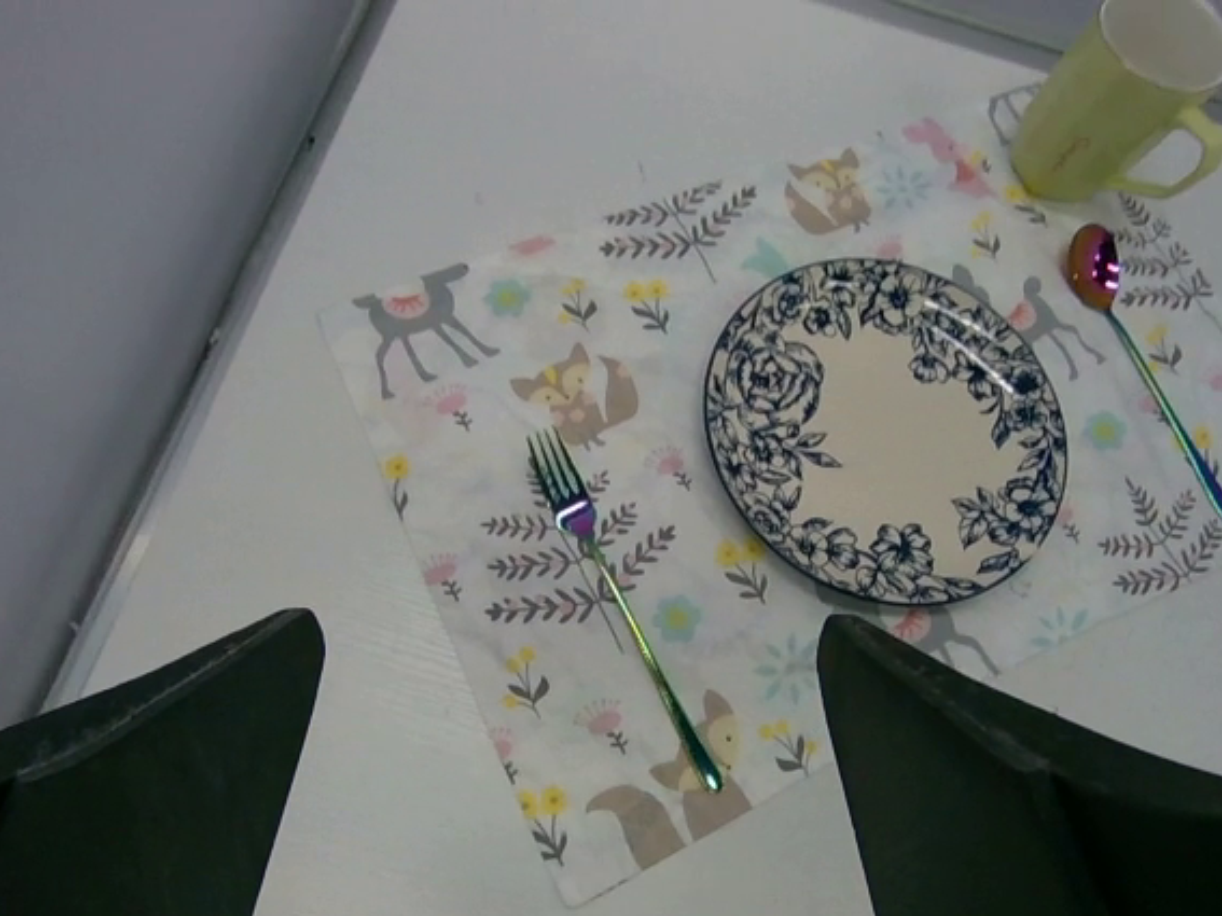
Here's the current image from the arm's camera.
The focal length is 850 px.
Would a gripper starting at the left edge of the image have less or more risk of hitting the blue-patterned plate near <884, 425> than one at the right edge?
less
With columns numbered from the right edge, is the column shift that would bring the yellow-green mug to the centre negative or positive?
positive
